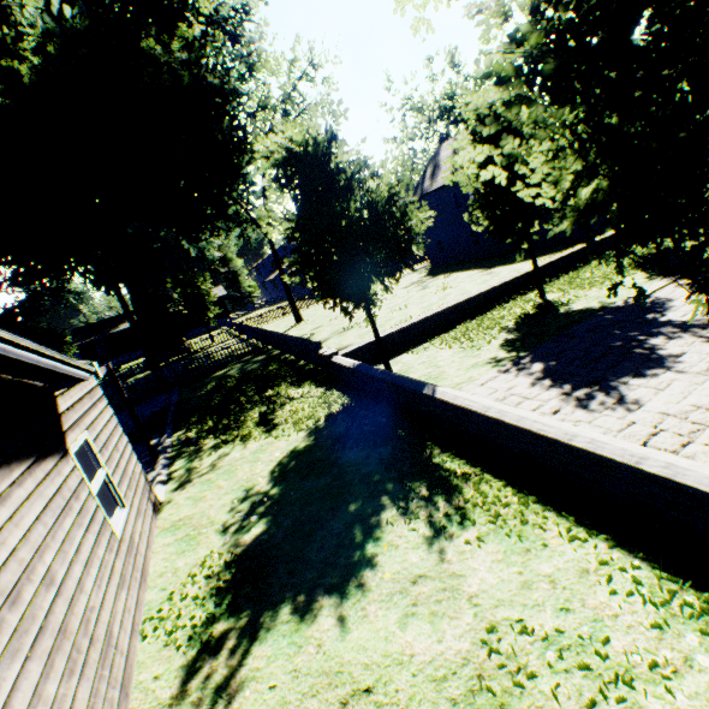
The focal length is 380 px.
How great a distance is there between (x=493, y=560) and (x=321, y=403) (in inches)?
300

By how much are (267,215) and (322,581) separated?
904cm

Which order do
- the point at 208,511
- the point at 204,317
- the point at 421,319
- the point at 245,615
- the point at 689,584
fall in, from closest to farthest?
1. the point at 689,584
2. the point at 245,615
3. the point at 208,511
4. the point at 421,319
5. the point at 204,317

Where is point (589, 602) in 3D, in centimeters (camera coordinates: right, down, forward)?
(229, 241, 378)

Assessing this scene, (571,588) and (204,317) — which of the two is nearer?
(571,588)

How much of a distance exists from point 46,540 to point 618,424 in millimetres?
7772

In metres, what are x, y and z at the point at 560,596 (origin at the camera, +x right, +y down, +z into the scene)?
(2.09, 2.44, 3.93)

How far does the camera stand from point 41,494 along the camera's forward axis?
4538mm

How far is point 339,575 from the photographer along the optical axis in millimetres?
5199

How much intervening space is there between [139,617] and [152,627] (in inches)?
11.8

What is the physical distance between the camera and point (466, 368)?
10449 mm

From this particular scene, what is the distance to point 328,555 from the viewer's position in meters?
5.60

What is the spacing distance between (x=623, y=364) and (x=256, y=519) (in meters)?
7.82

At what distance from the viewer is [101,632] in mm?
4546

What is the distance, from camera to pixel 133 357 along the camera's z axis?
55.7 metres

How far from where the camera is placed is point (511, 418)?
5.80m

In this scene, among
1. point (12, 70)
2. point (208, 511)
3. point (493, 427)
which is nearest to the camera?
point (493, 427)

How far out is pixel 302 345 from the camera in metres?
16.8

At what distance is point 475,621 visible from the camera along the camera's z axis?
13.1 feet

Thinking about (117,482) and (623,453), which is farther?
(117,482)

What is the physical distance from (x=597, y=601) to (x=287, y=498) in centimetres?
514

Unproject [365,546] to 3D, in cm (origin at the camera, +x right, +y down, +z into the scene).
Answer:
(17, 270, 552)
